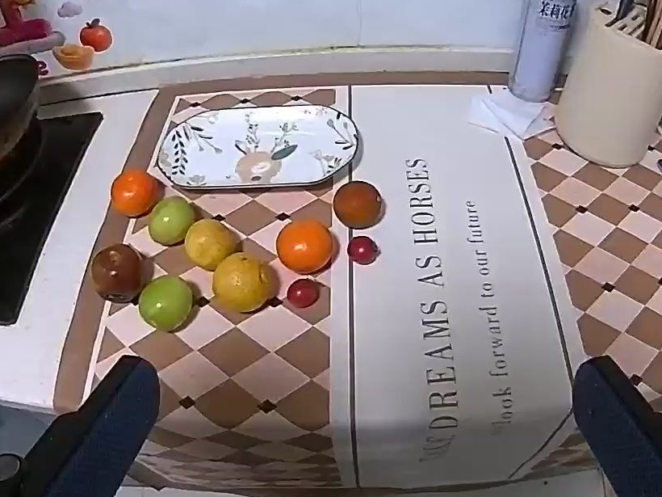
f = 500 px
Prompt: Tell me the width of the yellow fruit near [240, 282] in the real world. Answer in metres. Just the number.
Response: 0.062

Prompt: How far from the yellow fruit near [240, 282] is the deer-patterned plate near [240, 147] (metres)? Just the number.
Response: 0.259

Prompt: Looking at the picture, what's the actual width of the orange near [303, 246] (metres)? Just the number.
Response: 0.064

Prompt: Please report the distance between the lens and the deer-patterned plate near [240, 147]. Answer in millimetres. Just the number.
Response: 690

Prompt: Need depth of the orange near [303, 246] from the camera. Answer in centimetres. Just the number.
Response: 54.1

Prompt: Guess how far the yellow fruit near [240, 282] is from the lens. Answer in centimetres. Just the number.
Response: 49.7

